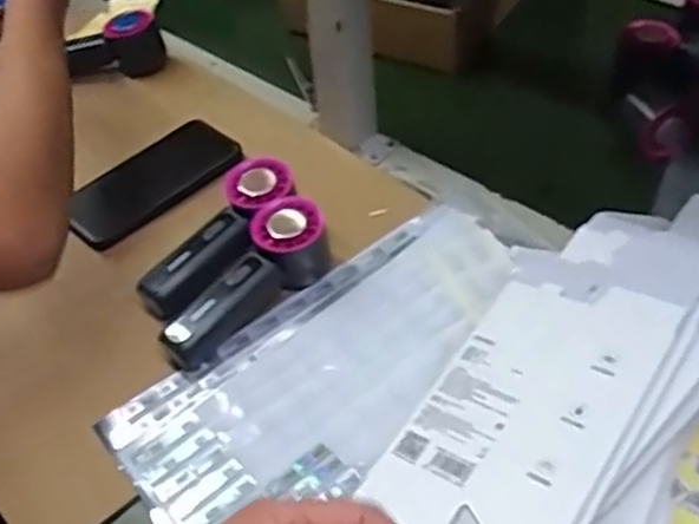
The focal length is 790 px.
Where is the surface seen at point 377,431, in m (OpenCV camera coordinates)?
(0.019, 0.115, 0.539)

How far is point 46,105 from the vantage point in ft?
1.926

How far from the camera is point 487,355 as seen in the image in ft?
1.721

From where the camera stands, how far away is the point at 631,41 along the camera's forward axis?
802 millimetres

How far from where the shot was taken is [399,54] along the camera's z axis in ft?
2.751

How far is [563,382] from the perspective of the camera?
19.44 inches

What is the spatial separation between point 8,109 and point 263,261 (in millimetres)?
212

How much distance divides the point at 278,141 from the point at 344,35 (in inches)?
7.06

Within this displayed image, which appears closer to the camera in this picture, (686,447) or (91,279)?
(686,447)

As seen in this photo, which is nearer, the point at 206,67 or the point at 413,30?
the point at 413,30

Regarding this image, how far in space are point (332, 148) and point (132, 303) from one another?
256 millimetres

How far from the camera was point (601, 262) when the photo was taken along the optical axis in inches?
22.44

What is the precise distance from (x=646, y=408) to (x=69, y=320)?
0.421m

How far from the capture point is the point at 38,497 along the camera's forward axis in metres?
0.599

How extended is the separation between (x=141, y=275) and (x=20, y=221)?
0.336 feet

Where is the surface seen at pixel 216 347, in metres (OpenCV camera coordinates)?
(-0.099, 0.064, 0.599)

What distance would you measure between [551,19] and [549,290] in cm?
58.6

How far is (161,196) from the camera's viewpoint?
0.737m

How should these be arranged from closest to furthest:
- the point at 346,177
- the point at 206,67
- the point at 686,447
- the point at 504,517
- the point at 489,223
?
the point at 504,517, the point at 686,447, the point at 489,223, the point at 346,177, the point at 206,67

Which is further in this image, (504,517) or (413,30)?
(413,30)

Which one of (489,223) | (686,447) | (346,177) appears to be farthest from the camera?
(346,177)

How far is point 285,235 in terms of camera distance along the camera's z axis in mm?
613

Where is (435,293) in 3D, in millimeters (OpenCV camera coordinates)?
(68, 25, 627)
